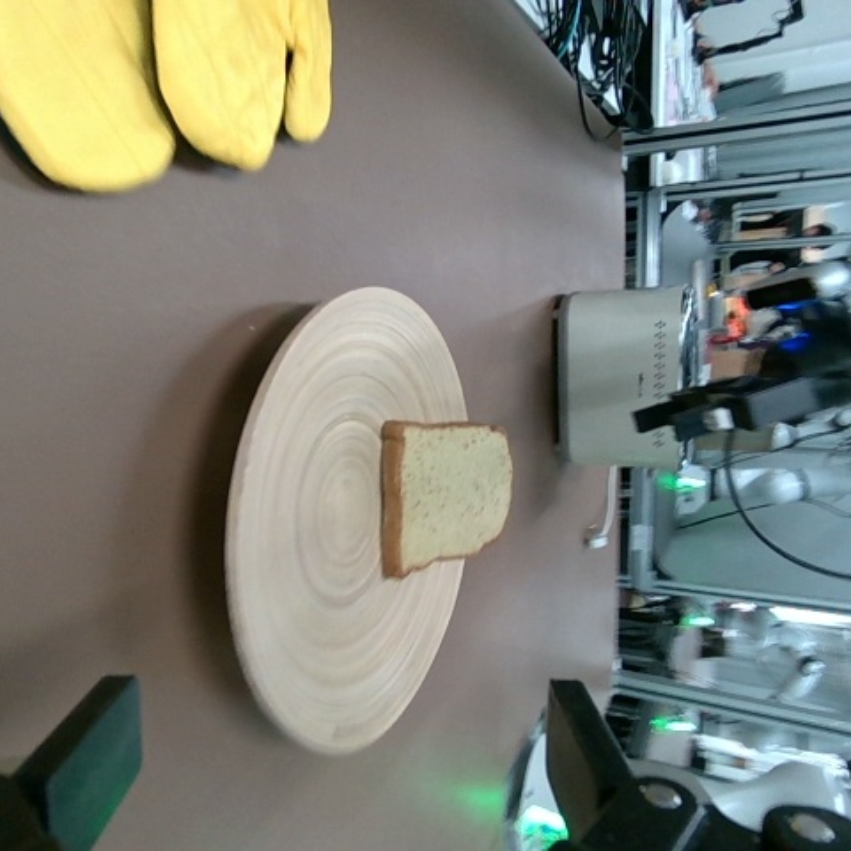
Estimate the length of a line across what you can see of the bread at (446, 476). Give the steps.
Real size ≈ 10.3 cm
Edge pixels: (446, 424), (446, 557)
Size in the image = 557 - 424 = 133 px
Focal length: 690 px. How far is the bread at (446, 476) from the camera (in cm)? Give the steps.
Distance = focal length × real size / size in the image = 690 × 10.3 / 133 = 53.4 cm
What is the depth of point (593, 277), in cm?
122.9
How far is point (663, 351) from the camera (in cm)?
88.9
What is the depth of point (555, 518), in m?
1.056
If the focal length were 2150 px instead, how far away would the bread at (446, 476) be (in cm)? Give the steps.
Distance = focal length × real size / size in the image = 2150 × 10.3 / 133 = 166.5 cm
